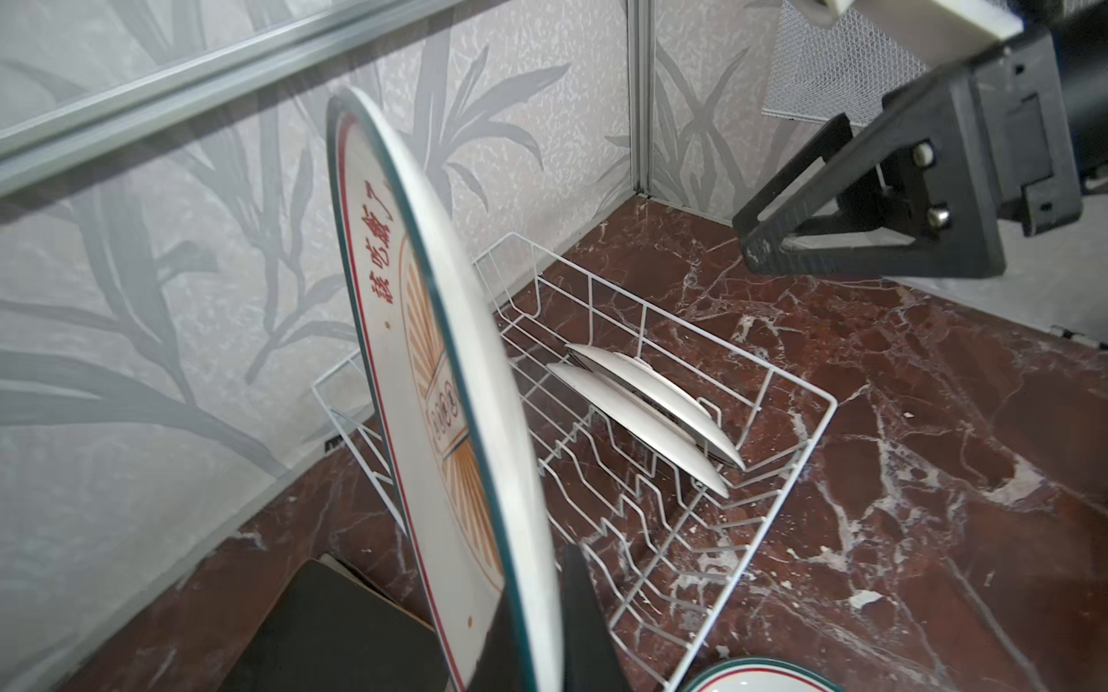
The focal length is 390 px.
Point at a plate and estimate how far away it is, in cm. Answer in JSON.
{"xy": [617, 402], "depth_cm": 30.3}
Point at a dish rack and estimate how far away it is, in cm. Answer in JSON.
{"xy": [671, 541], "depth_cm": 39.4}
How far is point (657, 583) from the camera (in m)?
0.379
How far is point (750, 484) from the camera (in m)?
0.419
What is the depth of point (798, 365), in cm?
49.5
